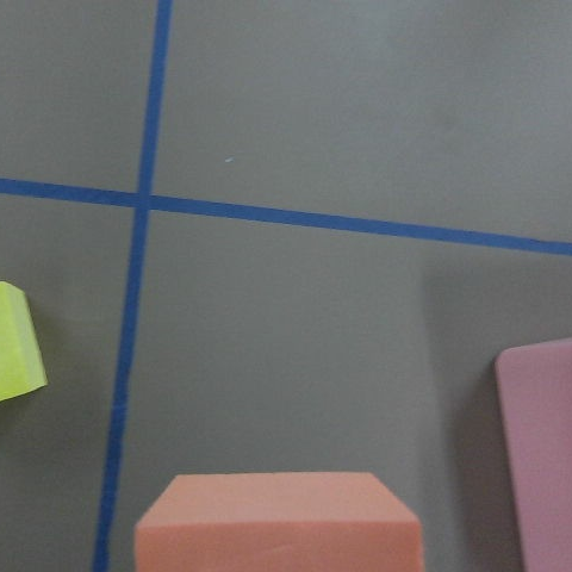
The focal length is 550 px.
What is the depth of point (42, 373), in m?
0.335
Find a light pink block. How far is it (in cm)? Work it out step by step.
Pixel: (256, 521)
Opposite edges: (140, 522), (418, 522)
Span in the image = 418 − 140 = 278 px
True span ≈ 6.1 cm
Distance from the camera = focal length × true span ÷ span in the image = 550 × 6.1 ÷ 278 = 12.1 cm
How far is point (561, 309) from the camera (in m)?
0.431
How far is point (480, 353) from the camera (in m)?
0.412
